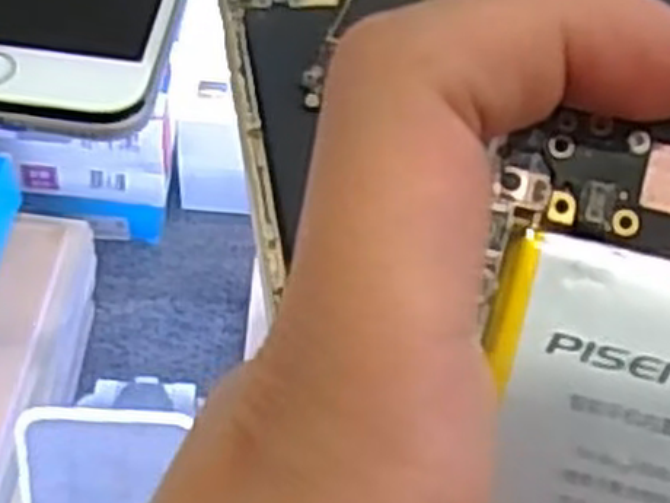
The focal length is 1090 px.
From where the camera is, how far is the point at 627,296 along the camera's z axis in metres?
0.125

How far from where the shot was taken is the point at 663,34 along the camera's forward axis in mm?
111

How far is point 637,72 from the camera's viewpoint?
0.367 feet

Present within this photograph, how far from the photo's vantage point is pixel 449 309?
0.101m

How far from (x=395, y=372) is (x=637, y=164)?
4.6 cm

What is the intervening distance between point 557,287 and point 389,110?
0.111 feet

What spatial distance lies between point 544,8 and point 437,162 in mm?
20

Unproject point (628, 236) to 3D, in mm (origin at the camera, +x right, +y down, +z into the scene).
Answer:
(34, -2, 125)

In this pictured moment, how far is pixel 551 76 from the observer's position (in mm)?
110

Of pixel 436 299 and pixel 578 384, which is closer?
pixel 436 299

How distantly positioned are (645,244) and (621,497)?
2.9cm

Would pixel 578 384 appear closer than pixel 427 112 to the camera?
No

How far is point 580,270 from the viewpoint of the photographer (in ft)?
0.409

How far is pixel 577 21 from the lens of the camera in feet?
0.356

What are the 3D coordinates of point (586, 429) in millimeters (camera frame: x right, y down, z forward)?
(28, 20, 124)

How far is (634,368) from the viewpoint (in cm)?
12.4

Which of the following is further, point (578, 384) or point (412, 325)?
point (578, 384)

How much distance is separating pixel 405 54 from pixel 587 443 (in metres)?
0.050

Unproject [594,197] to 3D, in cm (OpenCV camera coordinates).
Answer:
(3.0, -0.6, 12.5)

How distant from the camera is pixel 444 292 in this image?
102 millimetres
